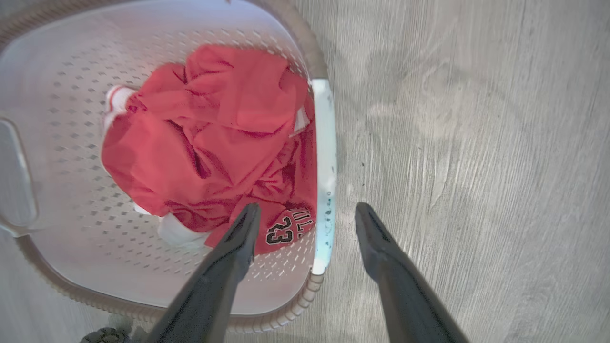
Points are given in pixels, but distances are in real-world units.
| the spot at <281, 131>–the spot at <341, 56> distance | 12.6 cm. |
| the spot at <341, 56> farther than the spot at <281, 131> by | 4.9 cm. |
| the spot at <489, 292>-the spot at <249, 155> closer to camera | The spot at <249, 155>. |
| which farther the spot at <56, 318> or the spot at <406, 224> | The spot at <56, 318>. |
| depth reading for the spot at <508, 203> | 26.9 cm. |
